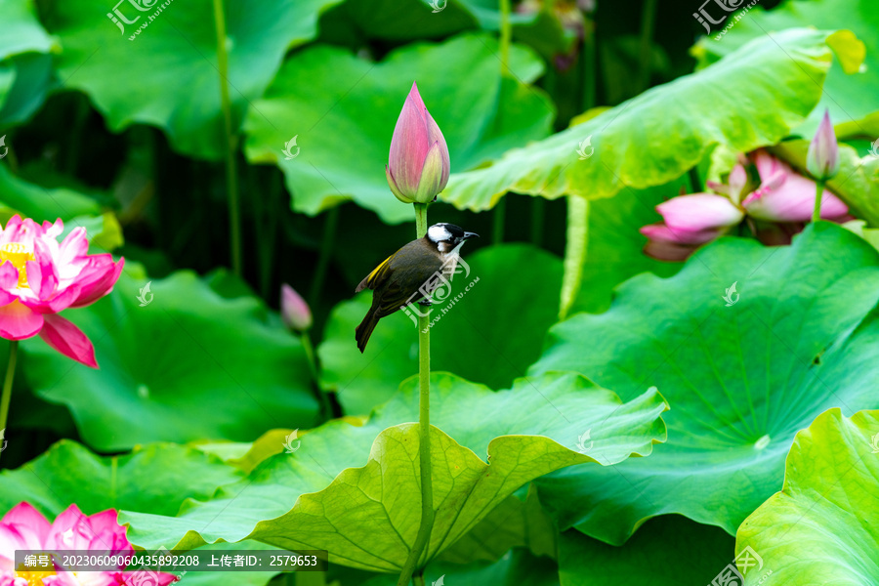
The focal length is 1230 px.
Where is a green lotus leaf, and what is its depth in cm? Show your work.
Location: (398, 471)
Opposite edges: (137, 541), (664, 404)
Apparent size = √((664 - 137)² + (541 - 404)²) = 545 px
Actual size ≈ 53.1 cm
Depth = focal length × actual size / apparent size = 1230 × 53.1 / 545 = 119.8 cm
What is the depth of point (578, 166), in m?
1.528
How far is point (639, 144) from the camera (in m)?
1.503
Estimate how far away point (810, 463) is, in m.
1.148
